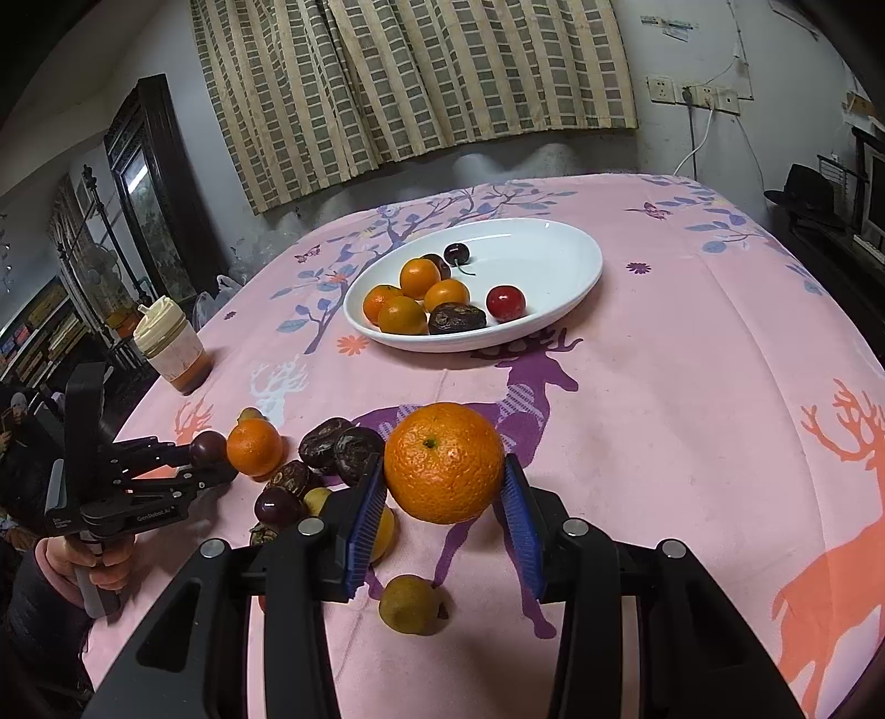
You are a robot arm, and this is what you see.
Input: Would you mind estimating how wide the orange at 443,455 is? Give it in millimetres. Leave out the unit.
Output: 39
Input: How far does the camera sit from the orange at 443,455? Give it in millimetres. Leave out the unit.
Output: 103
Input: What is the depth value of the pink deer-print cloth? Give it in millimetres. Leave out the unit.
Output: 170
Input: Do you think the white oval plate or the dark wrinkled fruit at 358,443 is closer to the camera?
Output: dark wrinkled fruit
